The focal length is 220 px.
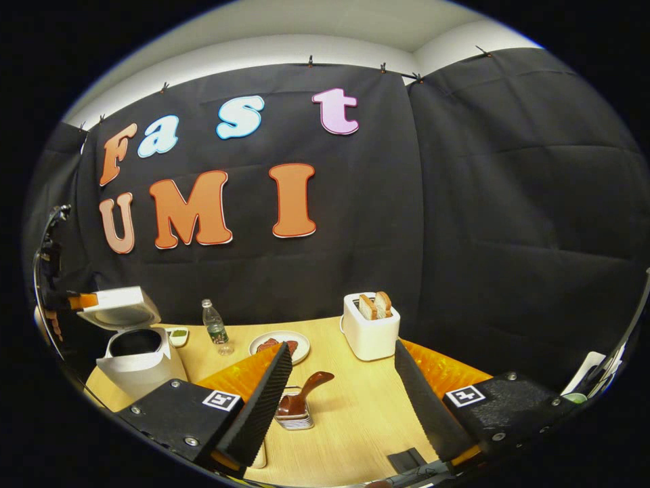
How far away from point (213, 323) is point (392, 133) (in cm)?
104.5

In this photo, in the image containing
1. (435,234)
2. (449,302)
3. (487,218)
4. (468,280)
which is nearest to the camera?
(487,218)

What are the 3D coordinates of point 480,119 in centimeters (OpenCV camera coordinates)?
(54.9, -52.4, 50.4)

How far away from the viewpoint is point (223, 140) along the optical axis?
0.677 m

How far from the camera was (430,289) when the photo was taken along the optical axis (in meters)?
0.834

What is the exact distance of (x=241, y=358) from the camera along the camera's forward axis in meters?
0.556

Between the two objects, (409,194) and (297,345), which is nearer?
(297,345)

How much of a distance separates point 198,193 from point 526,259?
1.144m

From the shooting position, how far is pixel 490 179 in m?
0.538

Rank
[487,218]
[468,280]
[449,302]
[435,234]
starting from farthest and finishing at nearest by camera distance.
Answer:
[435,234]
[449,302]
[468,280]
[487,218]

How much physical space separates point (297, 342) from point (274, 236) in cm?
43.1

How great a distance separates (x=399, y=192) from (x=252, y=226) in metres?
0.597

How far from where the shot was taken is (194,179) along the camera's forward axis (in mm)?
688

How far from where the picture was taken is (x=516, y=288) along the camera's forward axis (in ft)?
1.519

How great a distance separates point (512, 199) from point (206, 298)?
1201 mm

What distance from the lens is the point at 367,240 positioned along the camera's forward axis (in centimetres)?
84.3

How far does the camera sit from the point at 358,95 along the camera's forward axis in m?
0.726

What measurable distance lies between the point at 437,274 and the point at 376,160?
581 millimetres

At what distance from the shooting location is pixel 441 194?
0.754m

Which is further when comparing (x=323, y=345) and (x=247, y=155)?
(x=247, y=155)

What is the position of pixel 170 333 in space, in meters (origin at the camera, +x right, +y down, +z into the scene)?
(-0.659, 0.415, 0.658)

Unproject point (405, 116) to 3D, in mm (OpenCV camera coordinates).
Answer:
(352, -669, 779)

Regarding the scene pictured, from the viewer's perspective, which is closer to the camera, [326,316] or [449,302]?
[449,302]
